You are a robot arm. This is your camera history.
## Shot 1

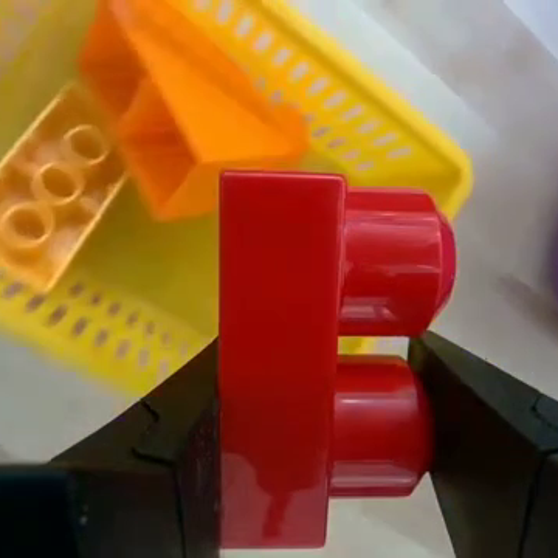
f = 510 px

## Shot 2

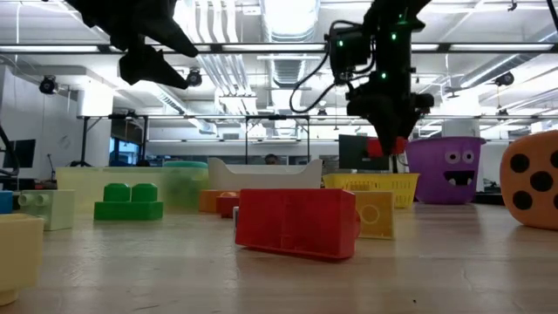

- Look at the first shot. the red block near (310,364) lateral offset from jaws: 0.6 centimetres left
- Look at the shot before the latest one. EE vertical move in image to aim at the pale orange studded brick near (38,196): up
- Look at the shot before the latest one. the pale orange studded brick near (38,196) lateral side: left
